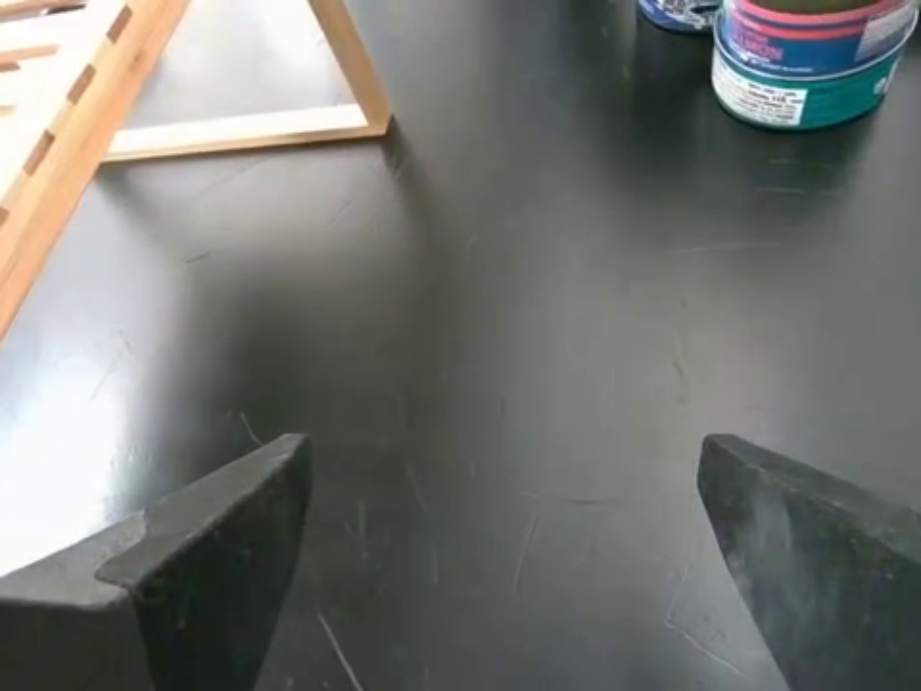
Along the camera's viewing axis, the teal-labelled can near (768, 102) is 11.6 in out.
The horizontal and vertical correction to target the teal-labelled can near (768, 102) is 5.5 in right and 2.6 in up.
